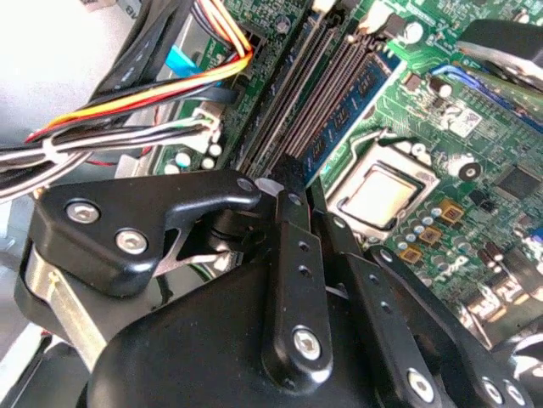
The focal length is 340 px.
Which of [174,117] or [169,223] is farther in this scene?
[174,117]

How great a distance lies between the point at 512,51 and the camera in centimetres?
9.9

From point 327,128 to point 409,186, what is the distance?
6.6 cm

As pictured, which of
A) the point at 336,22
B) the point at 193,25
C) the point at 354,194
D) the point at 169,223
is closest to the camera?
the point at 169,223

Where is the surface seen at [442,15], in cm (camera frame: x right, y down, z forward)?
(7.5, -8.1, 14.5)

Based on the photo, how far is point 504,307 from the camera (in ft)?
0.777

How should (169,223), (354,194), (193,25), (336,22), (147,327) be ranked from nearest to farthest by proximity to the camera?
(147,327)
(169,223)
(336,22)
(193,25)
(354,194)

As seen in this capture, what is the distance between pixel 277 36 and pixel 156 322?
131mm

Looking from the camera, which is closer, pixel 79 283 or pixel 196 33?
pixel 79 283

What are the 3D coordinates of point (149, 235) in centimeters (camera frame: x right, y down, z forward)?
(-2.8, 0.8, 7.9)

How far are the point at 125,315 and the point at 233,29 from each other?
0.097 m

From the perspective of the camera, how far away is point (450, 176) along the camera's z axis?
7.47 inches

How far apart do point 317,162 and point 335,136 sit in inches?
0.56

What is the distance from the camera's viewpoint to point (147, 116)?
0.601ft

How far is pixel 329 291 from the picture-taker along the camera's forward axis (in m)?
0.094

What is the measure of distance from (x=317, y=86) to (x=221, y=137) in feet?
0.178

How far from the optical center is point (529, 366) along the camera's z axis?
0.184 m

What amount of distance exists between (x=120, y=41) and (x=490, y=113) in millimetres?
190

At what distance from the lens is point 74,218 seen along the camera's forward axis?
0.072 m

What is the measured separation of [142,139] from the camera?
12.9cm

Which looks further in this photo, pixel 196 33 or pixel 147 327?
pixel 196 33

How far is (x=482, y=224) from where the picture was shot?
0.209m

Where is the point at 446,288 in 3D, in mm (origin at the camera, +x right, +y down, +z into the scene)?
(127, 63, 241)
